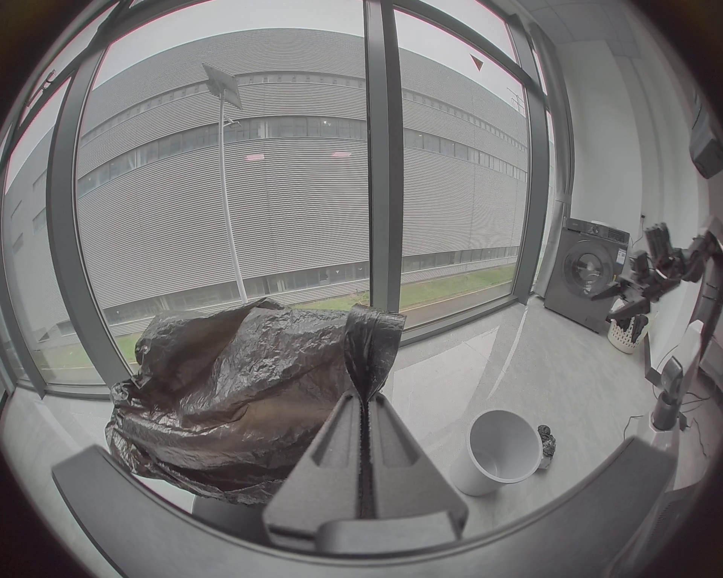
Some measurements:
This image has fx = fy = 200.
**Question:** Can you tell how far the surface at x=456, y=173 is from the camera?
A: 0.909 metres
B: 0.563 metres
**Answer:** A: 0.909 metres

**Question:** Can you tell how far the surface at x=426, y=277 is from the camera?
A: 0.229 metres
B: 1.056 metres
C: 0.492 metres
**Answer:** B: 1.056 metres

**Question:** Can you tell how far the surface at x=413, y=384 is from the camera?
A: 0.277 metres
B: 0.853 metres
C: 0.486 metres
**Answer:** B: 0.853 metres

